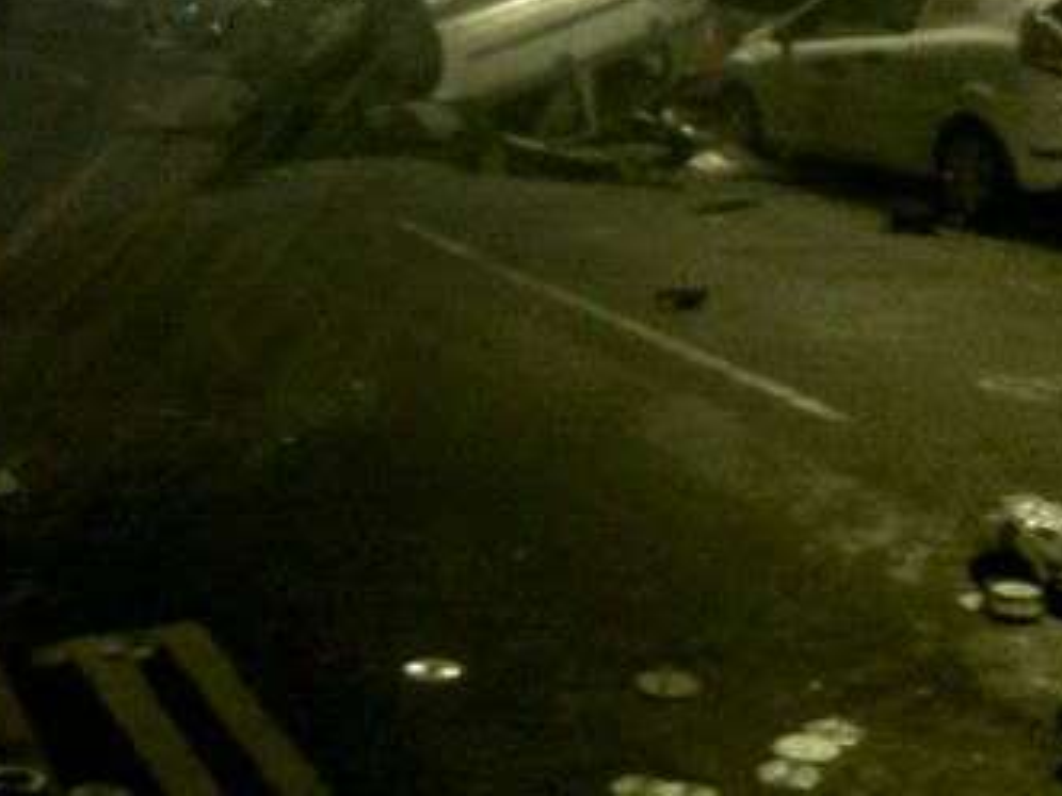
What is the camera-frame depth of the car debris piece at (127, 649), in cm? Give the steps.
Edge pixels: (99, 642), (155, 652)
Actual size parallel to the image plane: about 14.6 cm
Size in the image = sqrt((155 - 99)^2 + (652 - 642)^2) = 57 px
Focal length: about 2700 px
Distance = focal length * actual size / size in the image = 2700 * 14.6 / 57 = 691.6 cm
